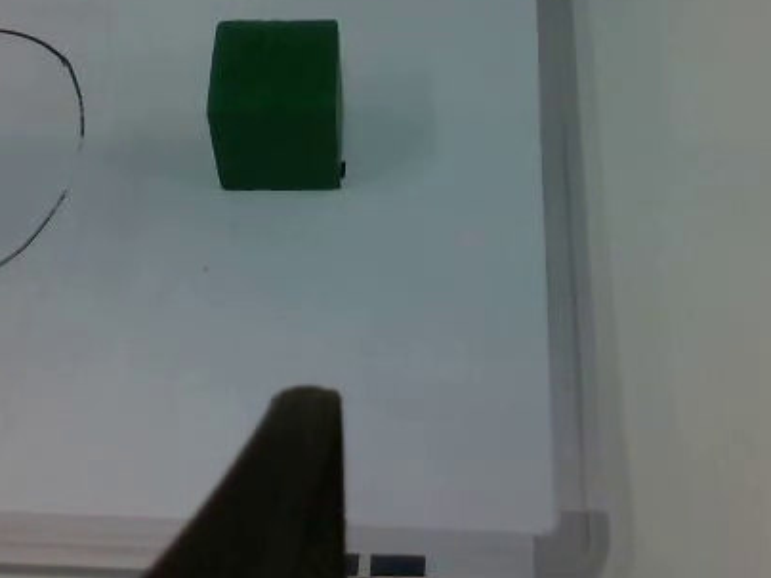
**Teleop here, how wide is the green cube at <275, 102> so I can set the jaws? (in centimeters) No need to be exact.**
Around 5 cm, I'd say.

